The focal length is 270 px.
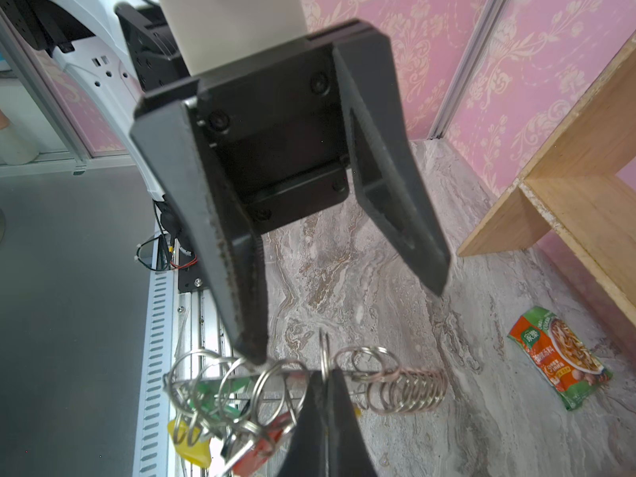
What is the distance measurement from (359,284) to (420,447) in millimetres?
254

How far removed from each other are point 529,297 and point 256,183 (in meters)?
0.651

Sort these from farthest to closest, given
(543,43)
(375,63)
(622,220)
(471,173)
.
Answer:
(471,173) > (543,43) > (622,220) > (375,63)

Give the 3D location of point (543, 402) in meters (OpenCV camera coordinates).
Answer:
(0.376, 0.254, 0.439)

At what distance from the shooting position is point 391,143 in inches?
3.03

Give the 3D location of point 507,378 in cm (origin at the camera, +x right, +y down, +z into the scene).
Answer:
(32.6, 22.5, 45.6)

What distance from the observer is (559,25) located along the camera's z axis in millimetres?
541

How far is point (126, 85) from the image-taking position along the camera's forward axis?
1.140 ft

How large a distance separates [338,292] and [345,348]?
0.105m

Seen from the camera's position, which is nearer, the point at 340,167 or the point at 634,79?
the point at 340,167

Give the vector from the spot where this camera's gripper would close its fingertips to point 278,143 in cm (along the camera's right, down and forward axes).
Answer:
(-1.9, -8.7, 2.0)

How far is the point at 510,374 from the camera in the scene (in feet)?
1.508

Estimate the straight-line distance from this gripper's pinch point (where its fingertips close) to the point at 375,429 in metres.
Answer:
0.381

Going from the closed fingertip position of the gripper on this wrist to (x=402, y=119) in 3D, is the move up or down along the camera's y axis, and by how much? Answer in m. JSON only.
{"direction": "up", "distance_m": 0.082}

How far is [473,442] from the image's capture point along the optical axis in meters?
0.400

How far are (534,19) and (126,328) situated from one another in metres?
1.016

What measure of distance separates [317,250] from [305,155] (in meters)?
0.451

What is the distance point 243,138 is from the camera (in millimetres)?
110

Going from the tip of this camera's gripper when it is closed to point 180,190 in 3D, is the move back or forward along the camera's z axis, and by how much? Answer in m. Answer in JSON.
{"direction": "back", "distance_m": 0.017}

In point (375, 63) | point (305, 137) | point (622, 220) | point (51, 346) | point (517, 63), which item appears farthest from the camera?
point (517, 63)

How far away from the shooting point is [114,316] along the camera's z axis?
0.458m

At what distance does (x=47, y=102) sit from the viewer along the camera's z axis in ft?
1.815

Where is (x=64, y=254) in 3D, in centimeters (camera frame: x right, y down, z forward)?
(-47.0, 2.6, 51.3)

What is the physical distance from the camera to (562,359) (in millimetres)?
466

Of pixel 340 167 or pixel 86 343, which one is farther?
pixel 86 343

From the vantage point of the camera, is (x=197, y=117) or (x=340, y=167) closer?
(x=197, y=117)

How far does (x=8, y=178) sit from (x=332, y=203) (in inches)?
32.58
